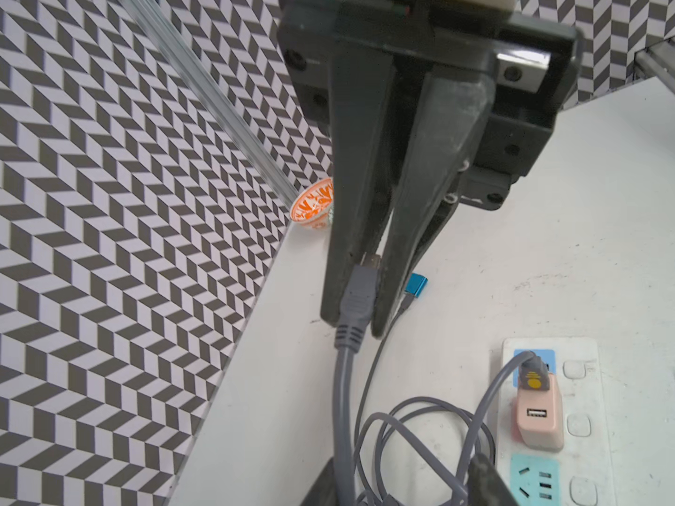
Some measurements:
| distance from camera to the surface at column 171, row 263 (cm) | 53.2 |
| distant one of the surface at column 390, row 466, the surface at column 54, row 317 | surface at column 54, row 317 |
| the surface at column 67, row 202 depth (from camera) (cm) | 45.5 |
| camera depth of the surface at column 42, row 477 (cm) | 36.4 |
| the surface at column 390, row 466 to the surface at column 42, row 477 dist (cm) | 35.8 |
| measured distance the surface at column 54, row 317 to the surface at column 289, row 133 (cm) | 49.7 |
